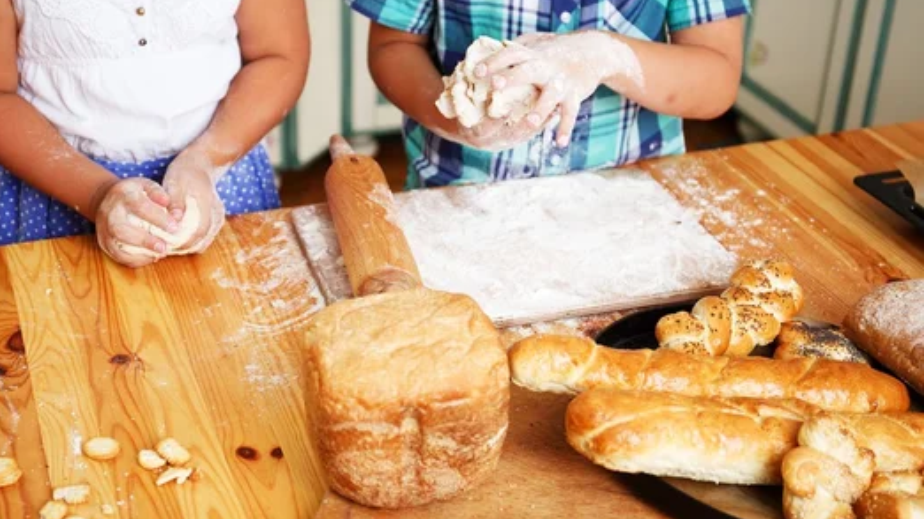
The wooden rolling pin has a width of 0.05 metres.
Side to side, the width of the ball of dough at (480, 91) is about 0.08 metres.
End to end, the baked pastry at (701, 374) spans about 0.30 metres.
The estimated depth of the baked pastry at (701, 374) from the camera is 1.33 metres.
